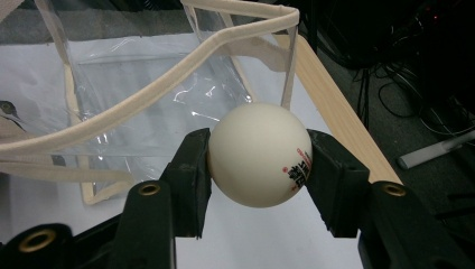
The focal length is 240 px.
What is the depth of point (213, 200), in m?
0.299
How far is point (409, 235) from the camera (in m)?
0.051
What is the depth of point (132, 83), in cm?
34.9
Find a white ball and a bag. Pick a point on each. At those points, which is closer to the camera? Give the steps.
White ball: at (259, 154), depth ≈ 7.9 cm
Bag: at (108, 95), depth ≈ 33.1 cm
Compare the depths: 7.9 < 33.1
Closer: white ball
